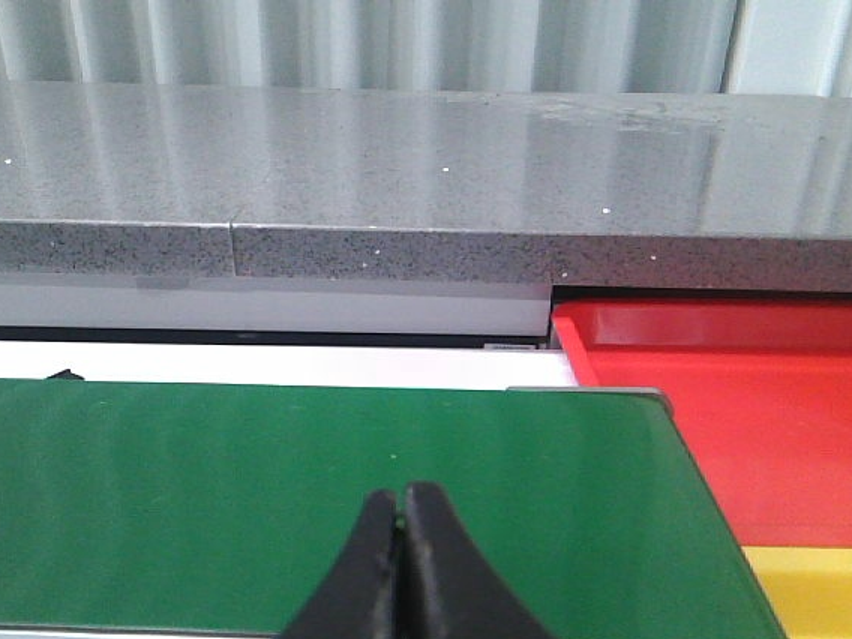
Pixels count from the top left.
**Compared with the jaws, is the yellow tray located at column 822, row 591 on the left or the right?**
Right

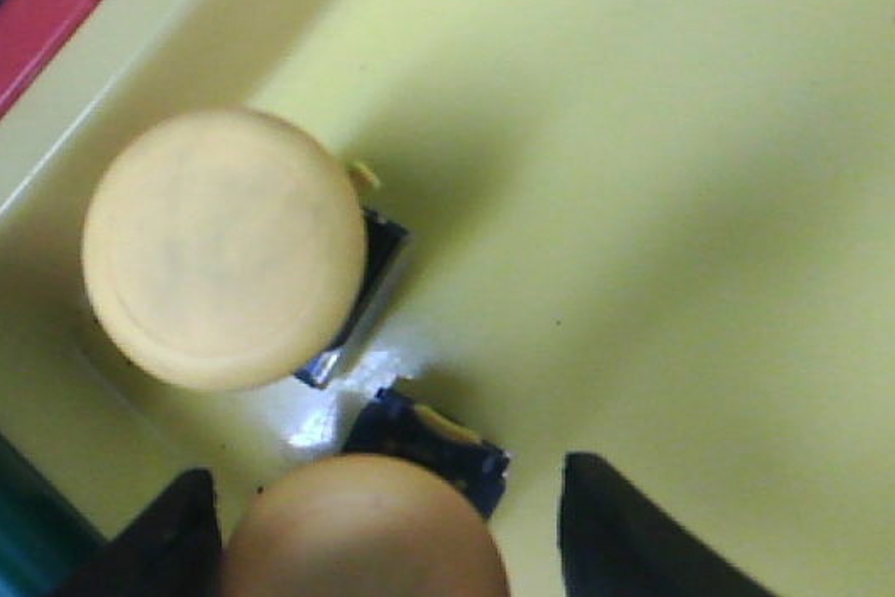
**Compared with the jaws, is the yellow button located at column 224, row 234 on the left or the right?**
Left

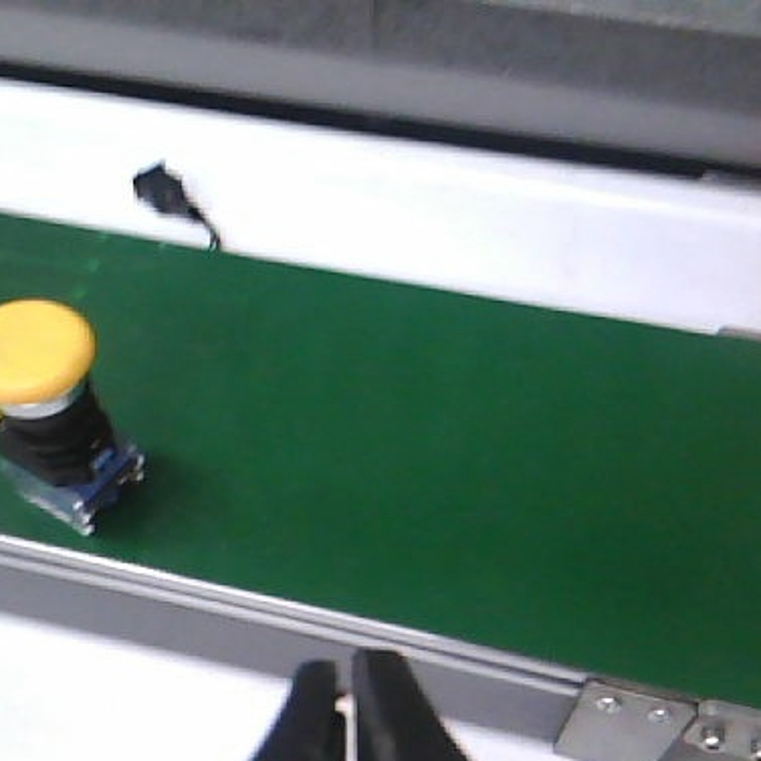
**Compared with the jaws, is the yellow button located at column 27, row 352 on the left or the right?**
Left

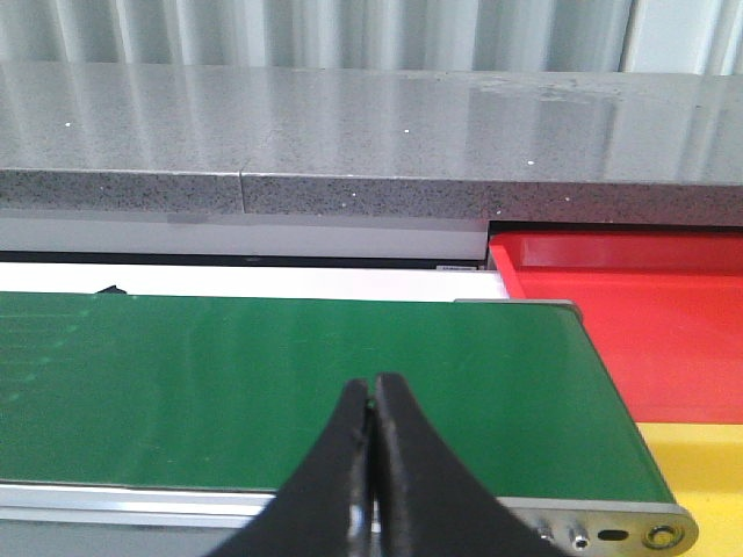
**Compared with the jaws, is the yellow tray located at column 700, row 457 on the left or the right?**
Right

